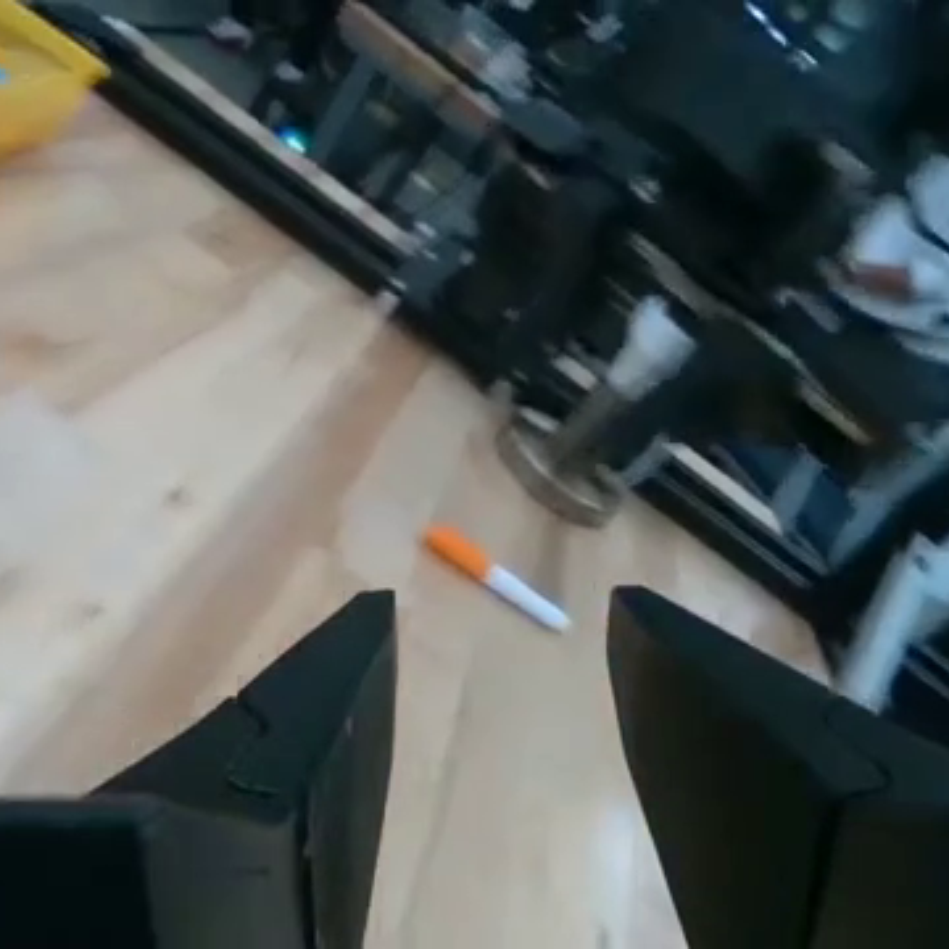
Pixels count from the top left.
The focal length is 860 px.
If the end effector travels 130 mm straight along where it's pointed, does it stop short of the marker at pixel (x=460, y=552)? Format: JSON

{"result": true}

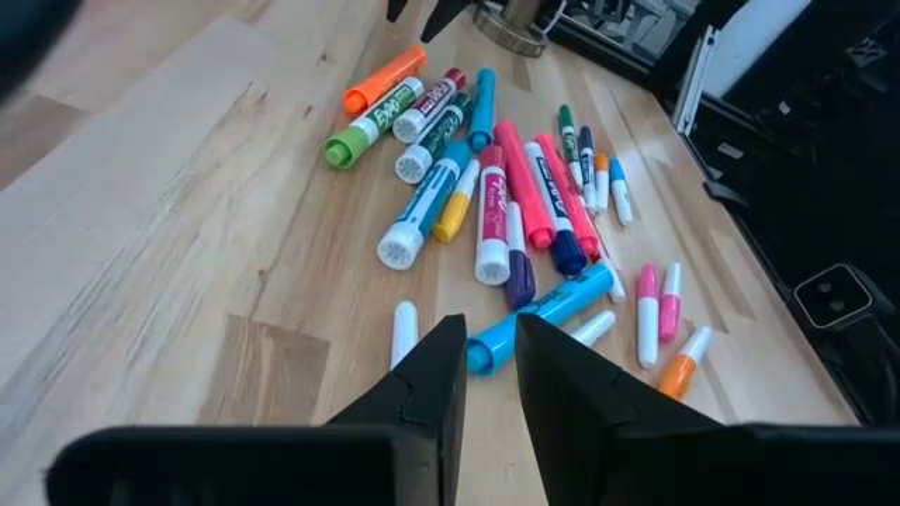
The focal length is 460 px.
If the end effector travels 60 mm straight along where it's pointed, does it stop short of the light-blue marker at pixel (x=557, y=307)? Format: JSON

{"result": true}

